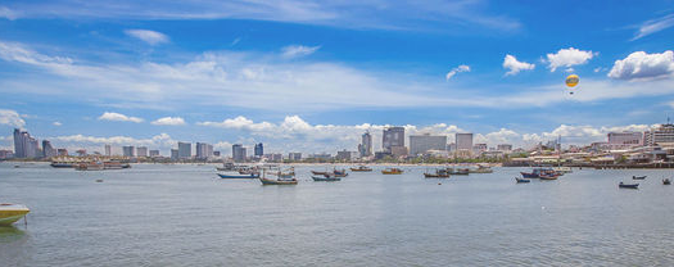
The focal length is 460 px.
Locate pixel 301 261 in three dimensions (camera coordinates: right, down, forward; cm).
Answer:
(-188, 677, 2460)

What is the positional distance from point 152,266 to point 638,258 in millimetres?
25304

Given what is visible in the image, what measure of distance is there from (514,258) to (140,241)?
22.8m

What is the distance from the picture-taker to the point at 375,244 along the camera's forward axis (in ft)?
94.6

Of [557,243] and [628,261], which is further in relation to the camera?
[557,243]

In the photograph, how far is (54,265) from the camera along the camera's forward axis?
78.9 feet

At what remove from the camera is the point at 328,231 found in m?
34.0

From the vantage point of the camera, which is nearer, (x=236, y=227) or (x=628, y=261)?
(x=628, y=261)

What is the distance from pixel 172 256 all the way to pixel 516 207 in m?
36.3

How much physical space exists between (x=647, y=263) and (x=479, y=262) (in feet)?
27.7

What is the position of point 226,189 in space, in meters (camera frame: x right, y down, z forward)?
(-19.16, 9.69, 80.73)

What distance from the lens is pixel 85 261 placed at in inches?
976

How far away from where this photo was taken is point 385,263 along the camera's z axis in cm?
2378

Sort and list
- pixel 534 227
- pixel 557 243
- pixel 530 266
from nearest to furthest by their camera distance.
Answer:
1. pixel 530 266
2. pixel 557 243
3. pixel 534 227

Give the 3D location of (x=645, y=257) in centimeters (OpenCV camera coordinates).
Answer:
(1656, 665, 2419)

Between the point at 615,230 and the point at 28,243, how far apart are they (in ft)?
130

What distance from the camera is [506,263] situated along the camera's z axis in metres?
23.2

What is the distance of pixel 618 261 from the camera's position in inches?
925

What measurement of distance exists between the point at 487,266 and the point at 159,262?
54.9 ft

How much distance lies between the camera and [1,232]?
3267cm

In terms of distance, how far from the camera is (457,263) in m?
23.3

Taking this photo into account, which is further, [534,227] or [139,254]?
[534,227]

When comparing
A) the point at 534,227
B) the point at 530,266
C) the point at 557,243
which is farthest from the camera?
the point at 534,227
